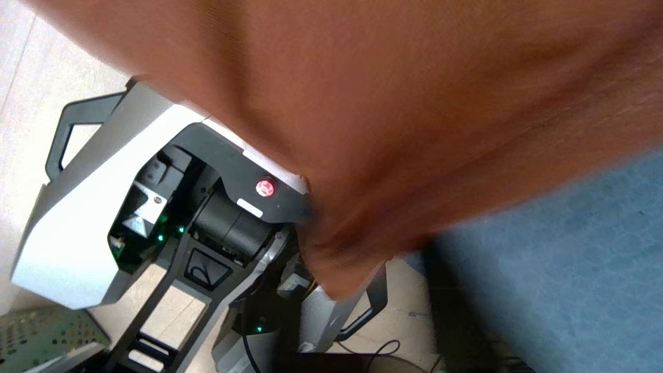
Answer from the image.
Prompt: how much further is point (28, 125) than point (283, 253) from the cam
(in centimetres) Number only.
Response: 16.6

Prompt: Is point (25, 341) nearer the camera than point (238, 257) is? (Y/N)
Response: N

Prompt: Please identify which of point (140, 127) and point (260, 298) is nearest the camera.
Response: point (140, 127)

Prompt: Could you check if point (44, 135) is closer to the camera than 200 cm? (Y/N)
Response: Y

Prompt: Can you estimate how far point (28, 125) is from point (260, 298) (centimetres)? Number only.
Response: 71.4

